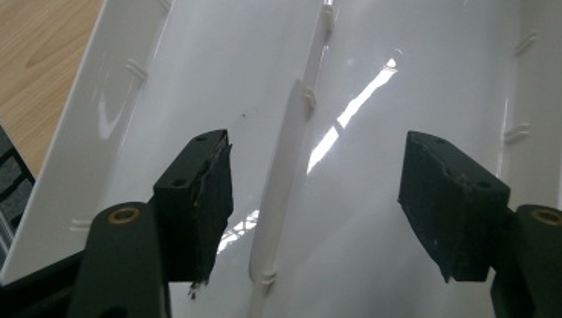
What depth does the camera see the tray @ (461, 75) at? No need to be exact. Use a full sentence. Looking through the camera, the tray @ (461, 75) is about 5 in away.
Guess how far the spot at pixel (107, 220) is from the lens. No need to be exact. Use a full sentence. In camera coordinates, the spot at pixel (107, 220) has a depth of 3 in.
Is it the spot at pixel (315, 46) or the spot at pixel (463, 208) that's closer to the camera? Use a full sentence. Out of the spot at pixel (315, 46) and the spot at pixel (463, 208), closest to the camera is the spot at pixel (463, 208).
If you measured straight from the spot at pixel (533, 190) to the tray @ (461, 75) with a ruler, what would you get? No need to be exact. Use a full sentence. The vector from the spot at pixel (533, 190) to the tray @ (461, 75) has a length of 2 in.
